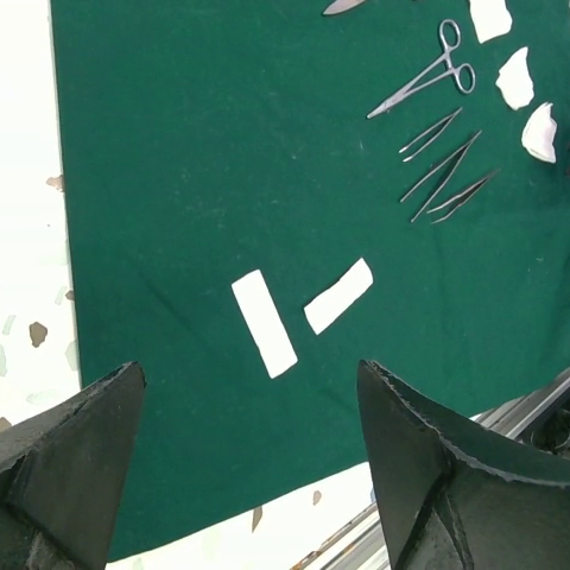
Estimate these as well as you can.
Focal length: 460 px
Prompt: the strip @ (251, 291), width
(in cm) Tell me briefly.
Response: The strip @ (251, 291) has a width of 2.3 cm.

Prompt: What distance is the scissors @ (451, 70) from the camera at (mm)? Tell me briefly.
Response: The scissors @ (451, 70) lies at roughly 424 mm from the camera.

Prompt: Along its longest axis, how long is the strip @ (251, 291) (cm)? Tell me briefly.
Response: The object referred to as the strip @ (251, 291) is roughly 7.0 cm long.

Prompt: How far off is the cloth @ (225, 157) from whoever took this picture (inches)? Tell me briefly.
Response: The cloth @ (225, 157) appears at a camera distance of 11.5 in.

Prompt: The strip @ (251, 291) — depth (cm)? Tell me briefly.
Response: The strip @ (251, 291) has a depth from the camera of 30.2 cm.

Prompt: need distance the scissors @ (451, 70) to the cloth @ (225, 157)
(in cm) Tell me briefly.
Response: The straight-line distance between the scissors @ (451, 70) and the cloth @ (225, 157) is 26.4 cm.

